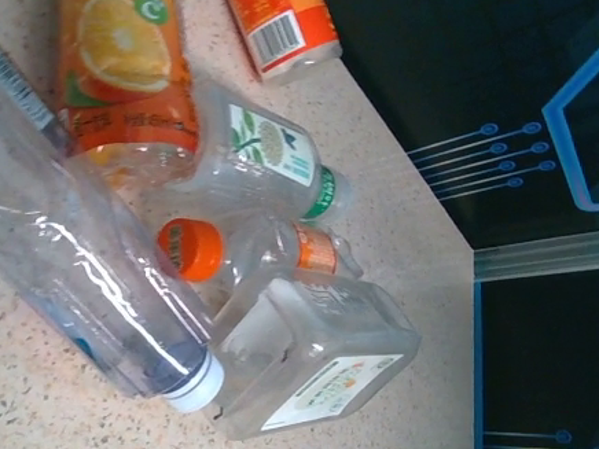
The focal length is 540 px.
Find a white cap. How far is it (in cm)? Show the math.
Position in the image: (208, 381)
Edge pixels: (176, 409), (220, 364)
Span in the image = sqrt((220 - 176)**2 + (409 - 364)**2) = 63 px
Real span ~ 2.9 cm
Depth = focal length * real span / span in the image = 540 * 2.9 / 63 = 24.9 cm
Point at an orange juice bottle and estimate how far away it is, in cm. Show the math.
Position in the image: (125, 100)
Edge pixels: (59, 67), (187, 66)
Span in the image = sqrt((187 - 59)**2 + (67 - 66)**2) = 128 px
Real span ~ 5.5 cm
Depth = focal length * real span / span in the image = 540 * 5.5 / 128 = 23.2 cm
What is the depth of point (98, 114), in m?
0.215
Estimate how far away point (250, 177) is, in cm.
27.5
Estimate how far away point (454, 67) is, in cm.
52.0
